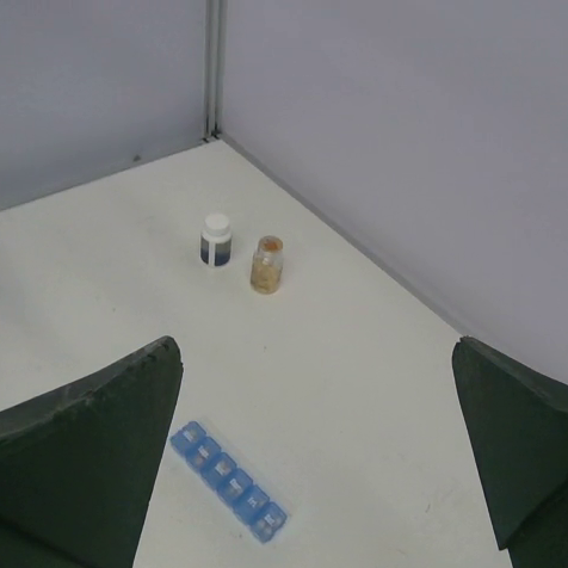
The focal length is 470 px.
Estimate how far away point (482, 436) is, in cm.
12.3
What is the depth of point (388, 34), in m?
0.681
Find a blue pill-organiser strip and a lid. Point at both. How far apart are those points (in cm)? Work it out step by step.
Blue pill-organiser strip: pixel (261, 513), depth ≈ 54.1 cm
Lid: pixel (216, 223), depth ≈ 74.0 cm
Offset in the image plane ≈ 38.0 cm
Depth offset = 74.0 − 54.1 = 19.9 cm
Straight-line distance = √(offset in the image plane² + depth offset²) = √(38.0² + 19.9²) = 42.9 cm
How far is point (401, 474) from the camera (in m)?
0.628
